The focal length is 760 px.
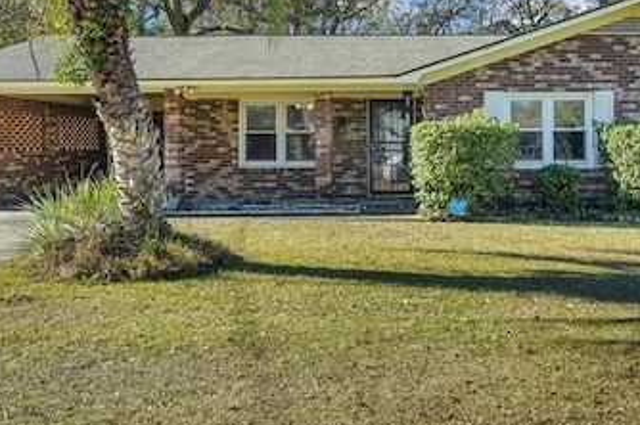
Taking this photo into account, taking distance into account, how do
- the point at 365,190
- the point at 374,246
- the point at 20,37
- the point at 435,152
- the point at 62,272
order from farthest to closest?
the point at 20,37, the point at 365,190, the point at 435,152, the point at 374,246, the point at 62,272

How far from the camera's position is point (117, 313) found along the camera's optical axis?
22.3ft

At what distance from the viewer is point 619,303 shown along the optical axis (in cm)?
667

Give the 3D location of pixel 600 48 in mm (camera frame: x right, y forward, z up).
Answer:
(5346, 13704, 3107)

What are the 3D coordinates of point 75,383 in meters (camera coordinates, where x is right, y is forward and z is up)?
(-1.49, 5.04, -1.05)

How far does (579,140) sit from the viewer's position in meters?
14.0

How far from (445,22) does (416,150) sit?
1743cm

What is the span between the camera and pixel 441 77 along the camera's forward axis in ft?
46.5

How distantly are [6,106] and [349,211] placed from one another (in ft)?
25.8

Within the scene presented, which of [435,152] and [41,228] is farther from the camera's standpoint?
[435,152]

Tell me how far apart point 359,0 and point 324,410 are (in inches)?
1010

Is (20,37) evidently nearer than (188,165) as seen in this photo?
No

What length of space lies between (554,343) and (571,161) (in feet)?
30.5

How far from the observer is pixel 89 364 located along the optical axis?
542 cm

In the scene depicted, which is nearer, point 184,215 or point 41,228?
point 41,228

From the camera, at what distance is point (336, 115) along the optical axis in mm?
16312

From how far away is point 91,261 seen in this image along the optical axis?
8314 millimetres

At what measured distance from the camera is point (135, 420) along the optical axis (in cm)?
438

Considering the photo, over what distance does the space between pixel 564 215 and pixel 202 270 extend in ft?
24.6

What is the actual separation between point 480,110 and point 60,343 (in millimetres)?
9307

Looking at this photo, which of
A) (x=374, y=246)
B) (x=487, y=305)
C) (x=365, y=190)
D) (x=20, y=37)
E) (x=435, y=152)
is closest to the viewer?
(x=487, y=305)

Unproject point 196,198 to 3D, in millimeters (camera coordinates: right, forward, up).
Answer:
(-2610, 16752, 338)

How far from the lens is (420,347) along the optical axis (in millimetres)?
5528
